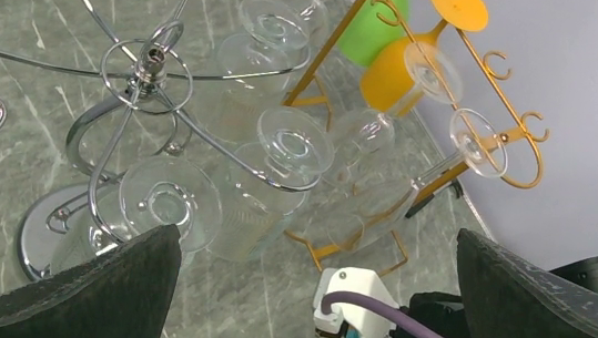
Is the separation between the silver rack seen at (144, 79) and the camera under 200mm?
(1) Yes
(2) No
(2)
point (263, 198) further than 700mm from cam
(1) No
(2) Yes
(1)
How far off is the silver rack seen at (144, 79) from point (192, 228)?
(1) 219mm
(2) 106mm
(3) 25mm
(4) 52mm
(2)
What's the z-distance of point (285, 147) from the camera?
(1) 161mm
(2) 314mm
(3) 1189mm
(4) 611mm
(2)
the depth at point (594, 211)?
(1) 2097mm
(2) 762mm
(3) 1264mm
(2)
